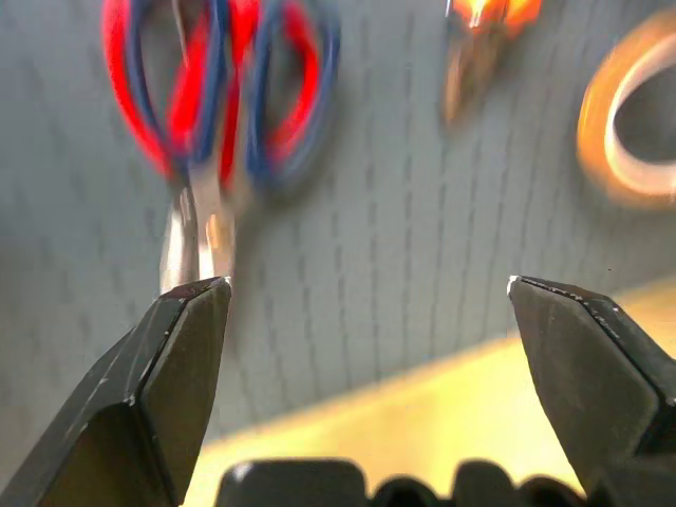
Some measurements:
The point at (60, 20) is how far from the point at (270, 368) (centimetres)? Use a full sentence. A straight line from the point at (270, 368) to the point at (60, 20) would be 21.9 cm long.
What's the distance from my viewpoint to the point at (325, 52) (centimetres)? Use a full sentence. From the viewpoint of this photo, the point at (325, 52) is 19.5 cm away.
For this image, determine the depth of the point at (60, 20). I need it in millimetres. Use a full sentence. Along the camera's viewing axis, the point at (60, 20) is 160 mm out.
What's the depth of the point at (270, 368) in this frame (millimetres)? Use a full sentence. The point at (270, 368) appears at a camera distance of 285 mm.
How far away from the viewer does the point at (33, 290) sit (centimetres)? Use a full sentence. The point at (33, 290) has a depth from the camera of 20.6 cm.
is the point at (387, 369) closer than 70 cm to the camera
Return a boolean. True
